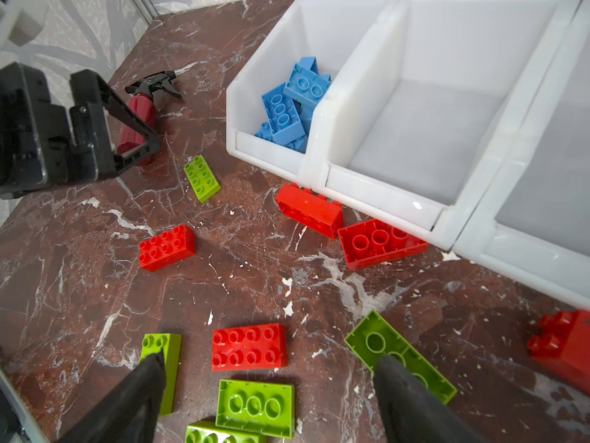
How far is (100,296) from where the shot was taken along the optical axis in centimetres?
29.2

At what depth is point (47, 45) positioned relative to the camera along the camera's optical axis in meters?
0.477

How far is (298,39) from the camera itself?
0.312 meters

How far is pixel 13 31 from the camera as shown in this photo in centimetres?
14.9

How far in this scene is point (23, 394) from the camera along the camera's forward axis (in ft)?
0.861

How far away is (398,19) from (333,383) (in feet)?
0.970

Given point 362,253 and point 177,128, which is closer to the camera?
point 362,253

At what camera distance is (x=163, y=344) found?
224 mm

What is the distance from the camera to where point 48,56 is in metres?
0.483

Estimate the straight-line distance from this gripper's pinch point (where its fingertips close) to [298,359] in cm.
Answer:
13.5

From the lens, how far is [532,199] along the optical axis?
22.1 cm

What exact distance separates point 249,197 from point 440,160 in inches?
7.80

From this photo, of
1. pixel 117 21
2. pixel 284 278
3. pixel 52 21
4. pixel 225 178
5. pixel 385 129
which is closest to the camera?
pixel 284 278

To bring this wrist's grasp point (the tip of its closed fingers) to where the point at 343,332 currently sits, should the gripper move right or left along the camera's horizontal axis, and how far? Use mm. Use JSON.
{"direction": "right", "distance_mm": 52}

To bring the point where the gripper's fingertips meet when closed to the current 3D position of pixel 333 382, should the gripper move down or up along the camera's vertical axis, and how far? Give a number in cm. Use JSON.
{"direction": "down", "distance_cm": 6.9}

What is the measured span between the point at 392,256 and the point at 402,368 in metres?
0.141

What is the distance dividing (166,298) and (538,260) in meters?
0.314

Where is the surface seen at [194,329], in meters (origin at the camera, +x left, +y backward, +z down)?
(0.104, -0.246, 0.104)

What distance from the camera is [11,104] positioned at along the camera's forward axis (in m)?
0.130

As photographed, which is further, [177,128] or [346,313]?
[177,128]

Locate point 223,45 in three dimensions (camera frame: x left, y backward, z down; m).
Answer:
(0.135, -0.454, -0.306)

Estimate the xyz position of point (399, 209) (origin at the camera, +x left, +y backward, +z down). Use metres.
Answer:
(-0.080, -0.207, -0.008)

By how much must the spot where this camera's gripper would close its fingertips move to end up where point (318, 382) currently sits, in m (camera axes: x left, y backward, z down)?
(-0.031, -0.111, 0.070)

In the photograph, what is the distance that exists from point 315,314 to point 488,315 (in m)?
0.126

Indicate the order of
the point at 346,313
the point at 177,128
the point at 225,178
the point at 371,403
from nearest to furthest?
the point at 371,403 → the point at 346,313 → the point at 225,178 → the point at 177,128

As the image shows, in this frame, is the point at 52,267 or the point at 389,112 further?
the point at 52,267

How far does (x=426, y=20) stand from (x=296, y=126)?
0.143m
